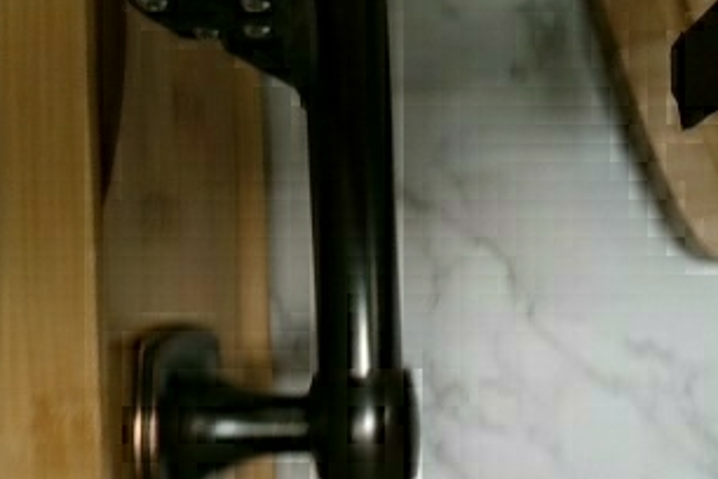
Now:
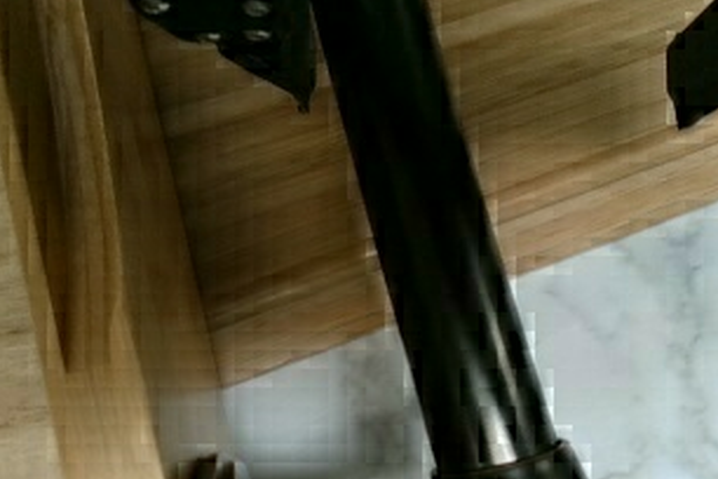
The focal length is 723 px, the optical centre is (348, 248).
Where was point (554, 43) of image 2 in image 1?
out of view
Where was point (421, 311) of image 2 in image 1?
moved
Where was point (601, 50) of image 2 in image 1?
out of view
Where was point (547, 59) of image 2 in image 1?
out of view
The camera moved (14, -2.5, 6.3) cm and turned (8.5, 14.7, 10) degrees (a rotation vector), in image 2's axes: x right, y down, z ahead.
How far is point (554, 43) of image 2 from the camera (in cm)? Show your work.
Match in image 1: out of view, so can't triangulate
Depth by eye: about 21.7 cm
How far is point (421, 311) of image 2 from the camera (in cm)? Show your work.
Match in image 1: it moved, so can't triangulate
Depth by eye: about 13.7 cm
